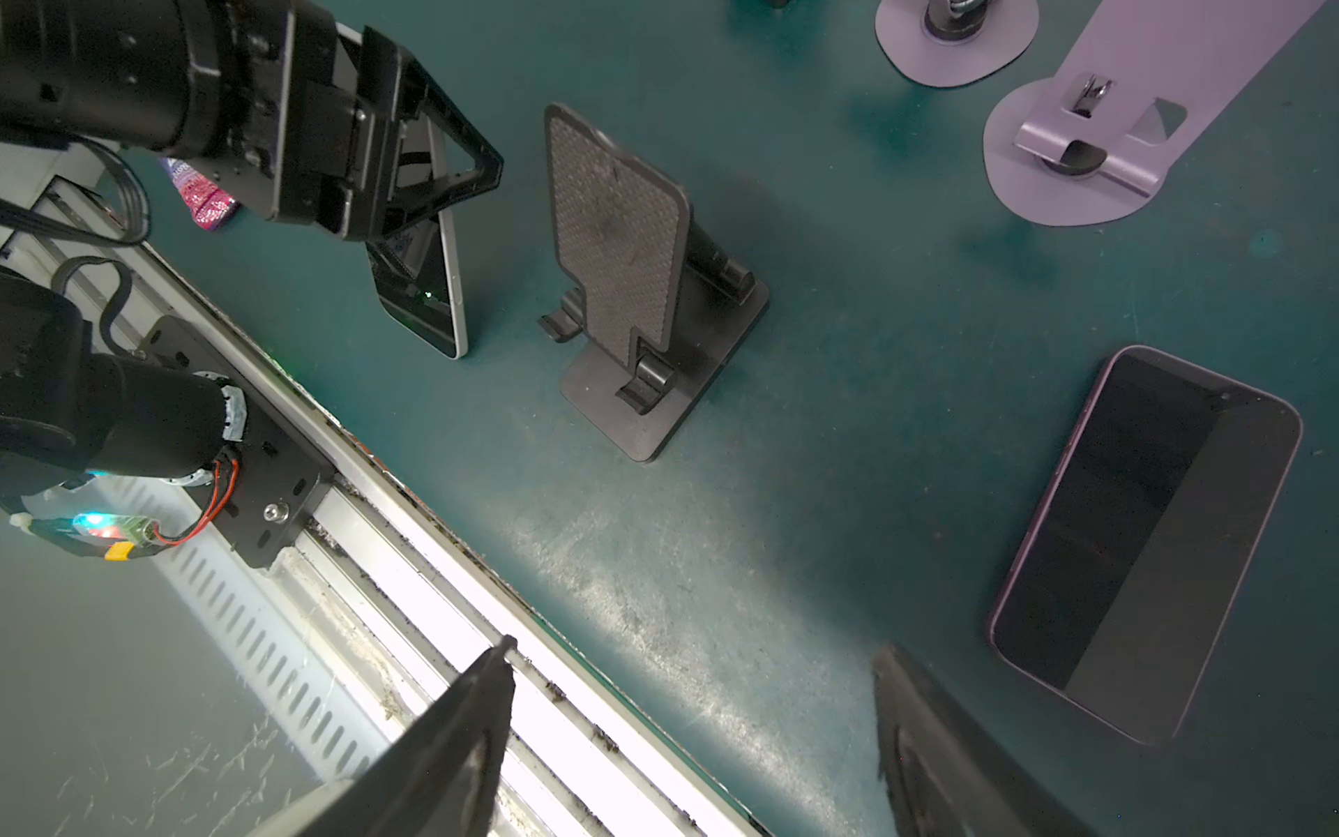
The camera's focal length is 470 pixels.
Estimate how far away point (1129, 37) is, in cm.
17.7
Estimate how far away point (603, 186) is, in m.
0.16
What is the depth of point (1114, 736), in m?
0.19
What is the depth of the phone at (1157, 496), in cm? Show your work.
Real size ≈ 14.8 cm
Opposite edges: (1072, 702), (1210, 372)
Size in the image = sqrt((1210 - 1072)^2 + (702 - 372)^2) = 358 px
Distance = focal length * real size / size in the image = 470 * 14.8 / 358 = 19.4 cm
